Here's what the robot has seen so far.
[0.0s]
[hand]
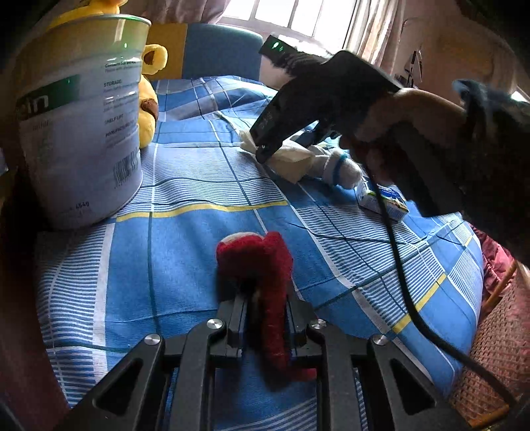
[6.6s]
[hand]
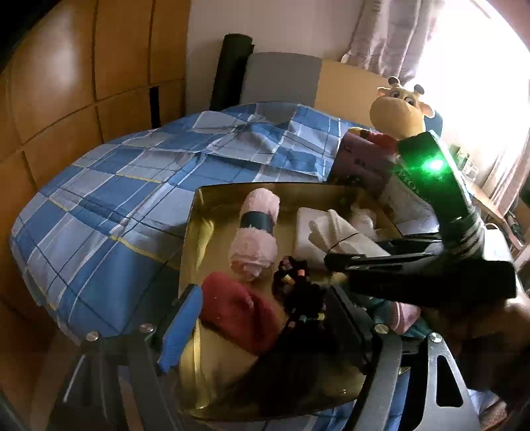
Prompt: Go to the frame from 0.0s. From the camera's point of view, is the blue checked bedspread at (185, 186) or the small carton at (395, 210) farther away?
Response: the small carton

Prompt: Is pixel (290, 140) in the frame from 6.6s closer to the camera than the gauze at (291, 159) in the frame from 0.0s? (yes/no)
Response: no

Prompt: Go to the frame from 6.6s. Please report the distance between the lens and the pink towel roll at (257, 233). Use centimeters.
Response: 23.0 cm

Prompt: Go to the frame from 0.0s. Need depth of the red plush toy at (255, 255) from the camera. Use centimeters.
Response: 9.4 cm

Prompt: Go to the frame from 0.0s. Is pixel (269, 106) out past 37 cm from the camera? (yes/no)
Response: no

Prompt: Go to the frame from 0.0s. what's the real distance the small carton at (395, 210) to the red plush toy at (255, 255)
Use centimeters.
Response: 22.9 cm

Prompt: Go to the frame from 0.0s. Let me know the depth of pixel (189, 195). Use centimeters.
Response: 17.9 cm

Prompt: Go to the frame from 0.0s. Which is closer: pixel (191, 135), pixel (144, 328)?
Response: pixel (144, 328)

